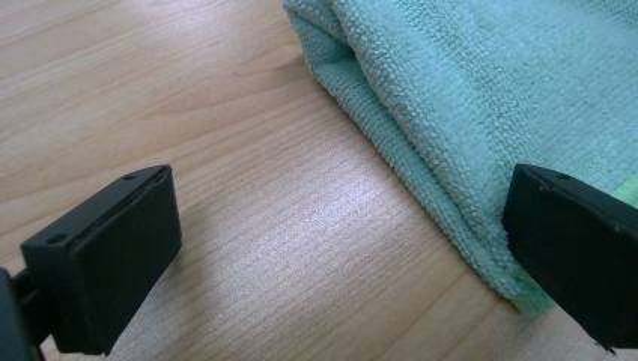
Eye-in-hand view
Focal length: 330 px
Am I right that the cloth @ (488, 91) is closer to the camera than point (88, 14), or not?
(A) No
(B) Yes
B
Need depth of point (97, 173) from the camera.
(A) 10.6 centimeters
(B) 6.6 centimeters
A
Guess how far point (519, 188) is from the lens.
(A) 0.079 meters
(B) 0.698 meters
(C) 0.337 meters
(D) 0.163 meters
A
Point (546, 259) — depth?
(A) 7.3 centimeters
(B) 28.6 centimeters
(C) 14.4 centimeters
A
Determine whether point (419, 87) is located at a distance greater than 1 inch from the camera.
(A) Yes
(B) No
A
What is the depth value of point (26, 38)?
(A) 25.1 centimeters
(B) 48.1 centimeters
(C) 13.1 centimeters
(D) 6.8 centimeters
C
